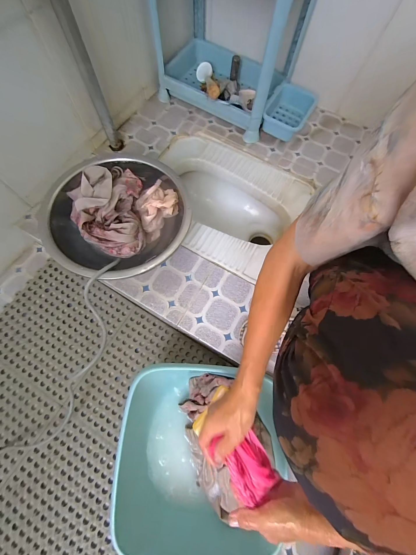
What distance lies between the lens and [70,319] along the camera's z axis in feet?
2.054

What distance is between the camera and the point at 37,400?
0.562m

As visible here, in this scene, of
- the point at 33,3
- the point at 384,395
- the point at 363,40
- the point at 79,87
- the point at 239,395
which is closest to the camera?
the point at 384,395

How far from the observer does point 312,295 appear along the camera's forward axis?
0.240 metres

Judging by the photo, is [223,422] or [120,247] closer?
[223,422]

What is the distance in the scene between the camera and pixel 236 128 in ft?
2.444

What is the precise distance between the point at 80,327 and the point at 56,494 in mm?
360

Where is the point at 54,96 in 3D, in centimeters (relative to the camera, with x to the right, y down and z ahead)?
(-38.7, -45.7, 58.3)

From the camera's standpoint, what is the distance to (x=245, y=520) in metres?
0.336

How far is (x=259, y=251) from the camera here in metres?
0.619

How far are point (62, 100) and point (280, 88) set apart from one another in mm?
631

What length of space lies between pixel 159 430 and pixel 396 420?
0.542m

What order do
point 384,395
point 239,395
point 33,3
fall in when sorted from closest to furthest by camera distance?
point 384,395, point 239,395, point 33,3

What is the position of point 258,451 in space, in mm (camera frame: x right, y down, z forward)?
(79, 271, 361)

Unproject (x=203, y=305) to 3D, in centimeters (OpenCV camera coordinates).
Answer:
(-1.0, 6.6, 54.8)

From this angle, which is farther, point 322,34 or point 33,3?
point 322,34

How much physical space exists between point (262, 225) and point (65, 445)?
2.614 feet

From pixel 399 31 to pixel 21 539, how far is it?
151.7cm

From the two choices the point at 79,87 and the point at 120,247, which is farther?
the point at 79,87

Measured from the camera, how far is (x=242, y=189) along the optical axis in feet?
2.429

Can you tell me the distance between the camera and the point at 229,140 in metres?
0.734

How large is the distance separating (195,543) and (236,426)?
28.9cm

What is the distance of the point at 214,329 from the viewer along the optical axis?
529 millimetres
